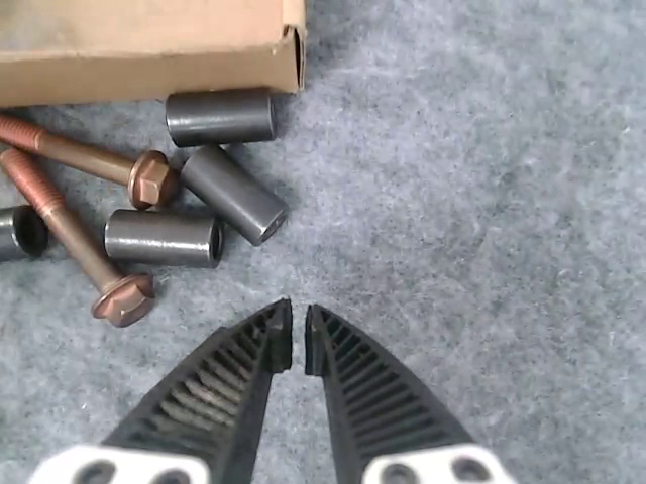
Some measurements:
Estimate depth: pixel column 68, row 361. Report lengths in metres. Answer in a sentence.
Along the camera's viewing axis, pixel column 68, row 361 is 0.158 m out.
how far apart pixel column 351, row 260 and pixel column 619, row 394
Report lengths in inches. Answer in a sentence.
Taking depth into account, pixel column 351, row 260 and pixel column 619, row 394 are 4.0 in apart.
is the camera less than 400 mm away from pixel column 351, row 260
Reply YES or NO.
YES
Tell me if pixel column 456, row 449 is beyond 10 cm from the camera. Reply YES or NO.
NO
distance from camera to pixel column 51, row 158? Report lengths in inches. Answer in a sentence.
Pixel column 51, row 158 has a depth from the camera of 6.3 in.
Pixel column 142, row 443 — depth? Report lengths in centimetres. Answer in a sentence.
Measured from the camera, pixel column 142, row 443 is 8.0 cm away.
